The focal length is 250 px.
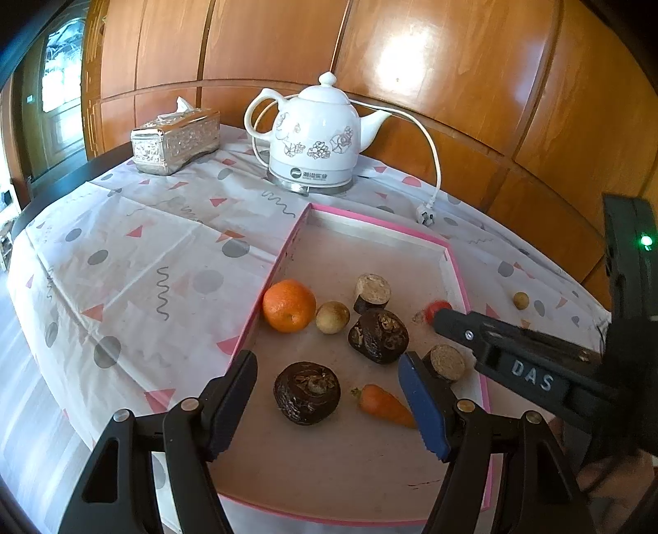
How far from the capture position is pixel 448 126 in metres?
0.373

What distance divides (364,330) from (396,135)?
419 mm

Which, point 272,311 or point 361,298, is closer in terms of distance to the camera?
point 272,311

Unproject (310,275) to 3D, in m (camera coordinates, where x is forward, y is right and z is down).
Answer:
(0.247, -0.016, -0.010)

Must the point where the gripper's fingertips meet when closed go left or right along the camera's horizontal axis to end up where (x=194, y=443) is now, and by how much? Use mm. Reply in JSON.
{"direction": "left", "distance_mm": 38}

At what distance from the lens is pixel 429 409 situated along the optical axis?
0.251 ft

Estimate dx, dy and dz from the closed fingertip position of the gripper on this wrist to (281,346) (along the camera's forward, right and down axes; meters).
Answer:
(0.058, -0.034, 0.012)

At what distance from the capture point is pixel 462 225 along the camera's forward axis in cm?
41.8

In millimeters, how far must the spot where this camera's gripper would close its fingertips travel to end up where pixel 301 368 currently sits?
36

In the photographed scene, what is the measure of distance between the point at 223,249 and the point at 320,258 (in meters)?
0.105

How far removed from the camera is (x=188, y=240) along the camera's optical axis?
0.837 ft

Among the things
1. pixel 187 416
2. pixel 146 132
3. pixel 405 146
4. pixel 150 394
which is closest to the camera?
pixel 187 416

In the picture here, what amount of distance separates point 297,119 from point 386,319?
1.000 ft

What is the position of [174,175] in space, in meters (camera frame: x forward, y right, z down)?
(0.370, -0.279, -0.203)

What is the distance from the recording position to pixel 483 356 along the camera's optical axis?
8.8 cm

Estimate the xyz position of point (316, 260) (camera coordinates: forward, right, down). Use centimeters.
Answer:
(26.4, -1.0, -2.7)

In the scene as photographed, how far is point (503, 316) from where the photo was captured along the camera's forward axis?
0.274 meters

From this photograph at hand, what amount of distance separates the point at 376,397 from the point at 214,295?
0.160 m

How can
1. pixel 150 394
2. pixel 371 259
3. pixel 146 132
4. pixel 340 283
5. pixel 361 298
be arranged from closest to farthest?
1. pixel 150 394
2. pixel 361 298
3. pixel 340 283
4. pixel 371 259
5. pixel 146 132

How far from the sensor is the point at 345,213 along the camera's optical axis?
0.298m

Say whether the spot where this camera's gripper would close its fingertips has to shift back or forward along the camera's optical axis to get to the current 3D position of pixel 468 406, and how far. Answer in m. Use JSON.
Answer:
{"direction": "back", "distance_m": 0.060}

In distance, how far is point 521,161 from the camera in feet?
1.125

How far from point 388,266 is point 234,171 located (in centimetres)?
30.3

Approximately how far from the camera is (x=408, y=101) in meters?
0.366

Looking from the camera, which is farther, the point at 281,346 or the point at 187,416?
the point at 281,346

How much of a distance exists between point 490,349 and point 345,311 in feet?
0.407

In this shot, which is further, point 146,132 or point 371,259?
point 146,132
